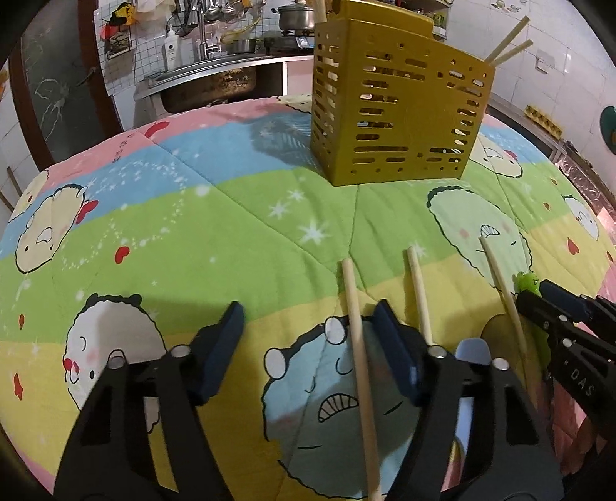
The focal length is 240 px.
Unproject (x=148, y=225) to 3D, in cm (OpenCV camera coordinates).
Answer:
(-12.2, -1.5, 15.2)

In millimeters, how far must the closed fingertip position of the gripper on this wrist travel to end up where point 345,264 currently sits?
33

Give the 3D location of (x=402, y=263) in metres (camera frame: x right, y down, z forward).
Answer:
(0.058, 0.011, 0.139)

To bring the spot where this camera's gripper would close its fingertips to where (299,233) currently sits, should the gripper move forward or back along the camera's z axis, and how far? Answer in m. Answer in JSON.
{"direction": "forward", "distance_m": 0.022}

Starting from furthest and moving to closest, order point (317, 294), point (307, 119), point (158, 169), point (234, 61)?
point (234, 61) → point (307, 119) → point (158, 169) → point (317, 294)

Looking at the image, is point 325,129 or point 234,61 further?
point 234,61

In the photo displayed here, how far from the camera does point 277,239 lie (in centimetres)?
14.9

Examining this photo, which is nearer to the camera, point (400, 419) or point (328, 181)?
point (400, 419)

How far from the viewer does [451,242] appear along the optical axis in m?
0.15

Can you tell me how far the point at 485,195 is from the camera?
0.19 meters

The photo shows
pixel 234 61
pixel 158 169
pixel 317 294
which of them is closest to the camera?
pixel 317 294

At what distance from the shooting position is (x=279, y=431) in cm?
8.2

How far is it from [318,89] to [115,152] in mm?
282

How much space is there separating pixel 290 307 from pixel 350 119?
0.418ft

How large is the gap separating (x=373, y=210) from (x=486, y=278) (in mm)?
98

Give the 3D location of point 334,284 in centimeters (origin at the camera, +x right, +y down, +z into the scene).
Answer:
(1.5, 2.2, 13.1)

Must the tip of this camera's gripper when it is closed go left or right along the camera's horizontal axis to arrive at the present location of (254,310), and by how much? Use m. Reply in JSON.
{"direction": "left", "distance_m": 0.028}

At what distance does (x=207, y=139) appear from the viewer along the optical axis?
0.738 ft

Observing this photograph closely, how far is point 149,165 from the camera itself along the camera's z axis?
0.656 ft

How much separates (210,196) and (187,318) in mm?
96

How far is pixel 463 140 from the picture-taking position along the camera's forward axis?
0.18 metres

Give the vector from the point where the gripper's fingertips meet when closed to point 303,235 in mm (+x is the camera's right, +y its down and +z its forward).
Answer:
(-3, -41, 21)

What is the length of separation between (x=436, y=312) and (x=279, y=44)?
133.1 cm

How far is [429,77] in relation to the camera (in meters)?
0.12

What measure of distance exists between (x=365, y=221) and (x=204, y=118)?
0.25 metres

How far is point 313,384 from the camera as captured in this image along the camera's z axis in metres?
0.10

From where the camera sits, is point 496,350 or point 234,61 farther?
point 234,61
